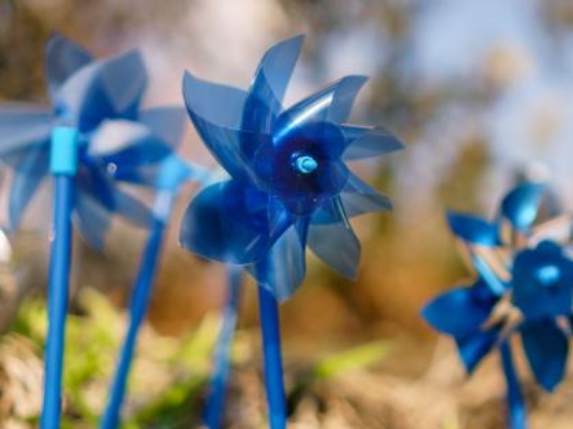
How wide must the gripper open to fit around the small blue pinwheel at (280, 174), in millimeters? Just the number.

130

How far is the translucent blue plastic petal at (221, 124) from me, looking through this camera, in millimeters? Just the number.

611

